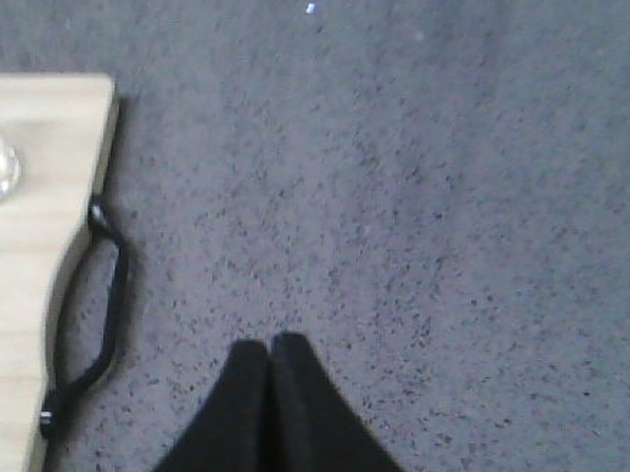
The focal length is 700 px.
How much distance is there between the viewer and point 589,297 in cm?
31.5

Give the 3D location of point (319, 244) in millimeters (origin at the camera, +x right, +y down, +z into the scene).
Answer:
(2, 4, 328)

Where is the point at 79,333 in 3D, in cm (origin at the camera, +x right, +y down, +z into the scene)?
(-9.9, 4.1, 29.3)

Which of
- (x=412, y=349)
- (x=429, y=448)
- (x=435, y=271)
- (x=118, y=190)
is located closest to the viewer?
(x=429, y=448)

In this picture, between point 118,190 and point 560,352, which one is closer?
point 560,352

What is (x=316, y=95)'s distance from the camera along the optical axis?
39.5 cm

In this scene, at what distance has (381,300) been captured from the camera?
0.310 meters

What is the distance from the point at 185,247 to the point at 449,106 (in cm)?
16.9

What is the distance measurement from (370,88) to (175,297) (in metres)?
0.173

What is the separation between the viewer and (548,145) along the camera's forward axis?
0.375m

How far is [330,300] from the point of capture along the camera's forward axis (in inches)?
12.16

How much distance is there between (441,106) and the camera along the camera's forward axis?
1.284 ft

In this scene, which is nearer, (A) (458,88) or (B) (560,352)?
(B) (560,352)

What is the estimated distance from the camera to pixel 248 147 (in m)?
0.367

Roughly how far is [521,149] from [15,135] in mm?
258

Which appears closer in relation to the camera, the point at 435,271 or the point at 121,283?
the point at 121,283

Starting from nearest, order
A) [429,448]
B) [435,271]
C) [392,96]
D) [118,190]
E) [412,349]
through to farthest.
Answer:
[429,448], [412,349], [435,271], [118,190], [392,96]

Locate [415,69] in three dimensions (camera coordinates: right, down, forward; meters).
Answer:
(0.059, -0.098, 0.412)

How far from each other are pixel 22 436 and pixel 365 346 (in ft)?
0.442

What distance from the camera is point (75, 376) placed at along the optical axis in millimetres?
280

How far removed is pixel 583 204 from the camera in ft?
1.145

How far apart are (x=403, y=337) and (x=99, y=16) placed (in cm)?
28.8

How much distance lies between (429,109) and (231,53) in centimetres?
12.4
